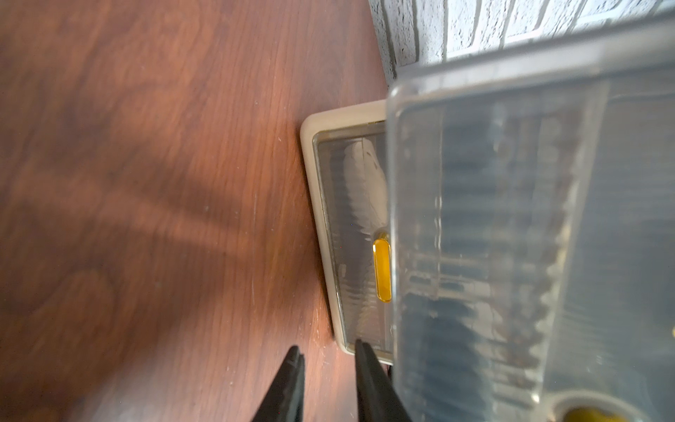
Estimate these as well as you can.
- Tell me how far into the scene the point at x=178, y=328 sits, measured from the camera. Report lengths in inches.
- About 3.7 inches
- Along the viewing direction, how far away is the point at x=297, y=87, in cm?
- About 17.0 centimetres
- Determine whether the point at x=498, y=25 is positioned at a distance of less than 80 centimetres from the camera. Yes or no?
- Yes
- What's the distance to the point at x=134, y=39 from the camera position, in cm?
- About 7.9 centimetres
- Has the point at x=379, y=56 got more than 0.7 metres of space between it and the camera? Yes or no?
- No
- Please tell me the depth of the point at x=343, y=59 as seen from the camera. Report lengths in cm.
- About 25.4 centimetres
